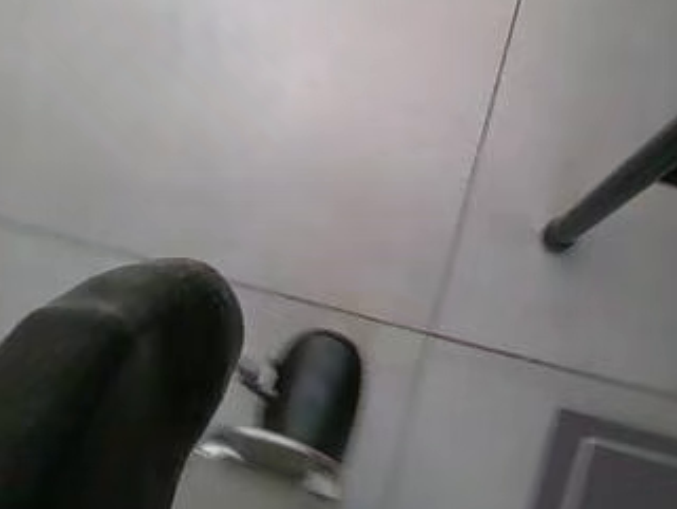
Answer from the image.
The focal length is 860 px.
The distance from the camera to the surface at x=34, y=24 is 0.660m.
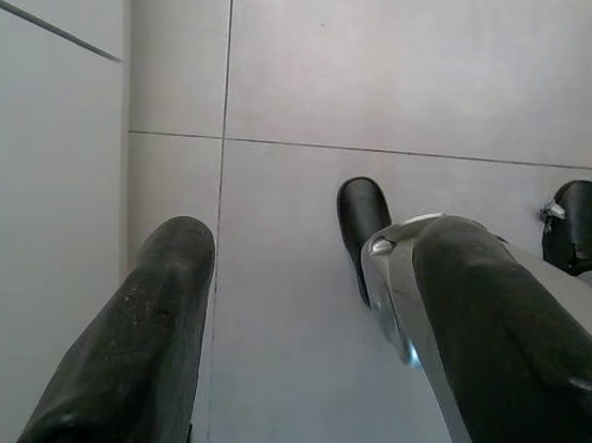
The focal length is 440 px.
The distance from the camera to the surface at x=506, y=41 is 0.597m.
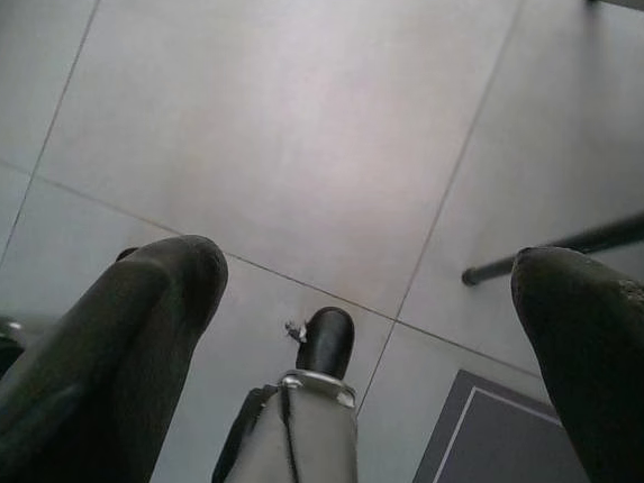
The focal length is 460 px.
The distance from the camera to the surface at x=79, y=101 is 0.664m.
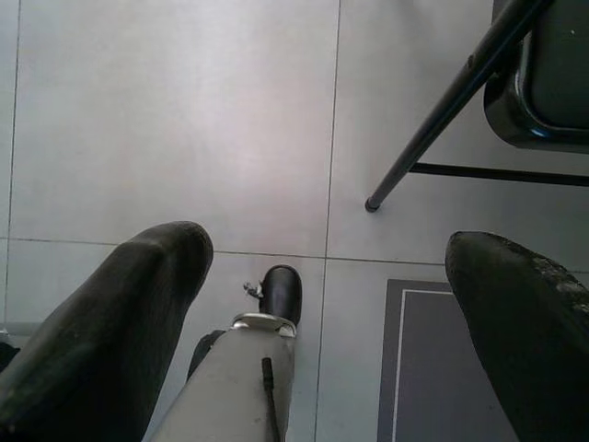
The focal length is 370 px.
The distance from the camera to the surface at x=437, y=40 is 0.649m.
